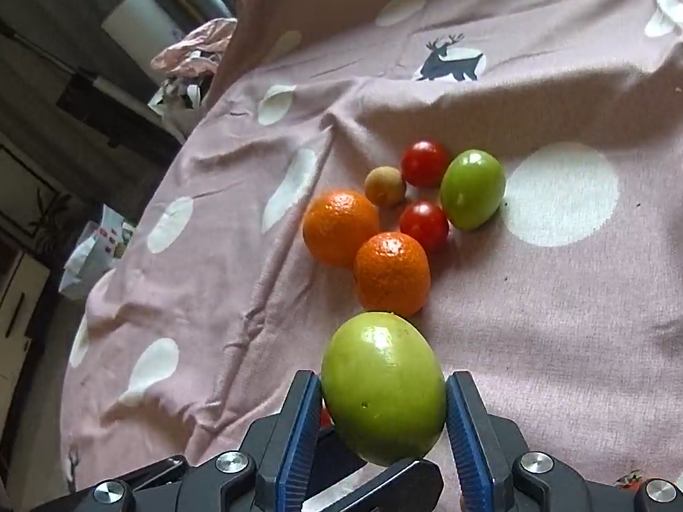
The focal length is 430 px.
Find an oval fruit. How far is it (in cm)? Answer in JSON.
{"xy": [380, 372], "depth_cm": 11.0}
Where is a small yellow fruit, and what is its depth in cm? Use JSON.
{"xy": [385, 185], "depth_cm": 26.2}
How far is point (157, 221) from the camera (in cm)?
44.0
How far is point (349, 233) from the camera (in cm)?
23.9
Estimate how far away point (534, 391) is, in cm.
17.1
